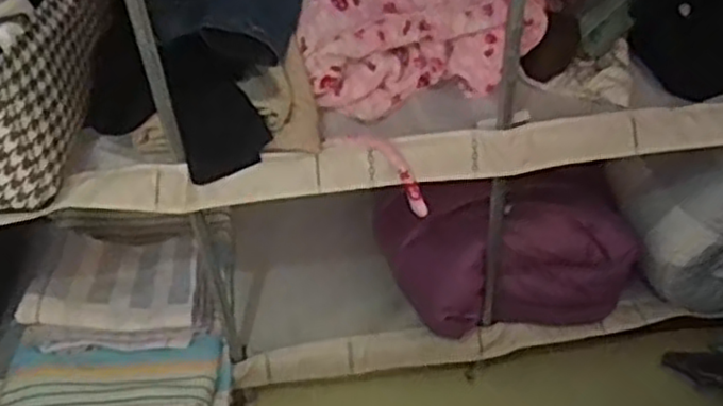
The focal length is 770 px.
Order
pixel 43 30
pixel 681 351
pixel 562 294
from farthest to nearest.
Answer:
pixel 681 351 > pixel 562 294 > pixel 43 30

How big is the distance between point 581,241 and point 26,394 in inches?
33.74

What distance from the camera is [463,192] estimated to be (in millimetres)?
1136

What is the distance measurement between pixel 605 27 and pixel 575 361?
561mm

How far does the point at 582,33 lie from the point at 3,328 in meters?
1.021

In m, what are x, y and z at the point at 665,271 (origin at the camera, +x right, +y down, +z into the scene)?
(0.465, 0.105, 1.181)

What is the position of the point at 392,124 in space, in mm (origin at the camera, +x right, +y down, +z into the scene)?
(42, -106, 1042)

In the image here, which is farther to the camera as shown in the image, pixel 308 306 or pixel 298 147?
pixel 308 306

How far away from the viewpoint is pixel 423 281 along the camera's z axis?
118.1 cm

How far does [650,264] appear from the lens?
1.198 meters

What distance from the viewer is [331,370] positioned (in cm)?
123.2

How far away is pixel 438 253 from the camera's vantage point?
45.88 inches

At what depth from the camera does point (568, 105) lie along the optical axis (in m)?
1.024

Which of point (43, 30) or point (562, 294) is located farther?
point (562, 294)

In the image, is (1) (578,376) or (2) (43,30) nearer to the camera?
(2) (43,30)

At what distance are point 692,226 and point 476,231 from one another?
30.9 centimetres

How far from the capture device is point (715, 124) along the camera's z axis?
1.012m

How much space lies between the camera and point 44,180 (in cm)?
89.2

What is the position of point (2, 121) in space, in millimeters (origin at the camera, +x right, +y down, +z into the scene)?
(-383, -87, 823)

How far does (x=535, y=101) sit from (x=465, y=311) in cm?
34.8

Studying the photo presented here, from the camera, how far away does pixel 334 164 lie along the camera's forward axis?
956 mm

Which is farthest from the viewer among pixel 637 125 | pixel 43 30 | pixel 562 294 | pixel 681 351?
pixel 681 351

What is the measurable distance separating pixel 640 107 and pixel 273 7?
510mm
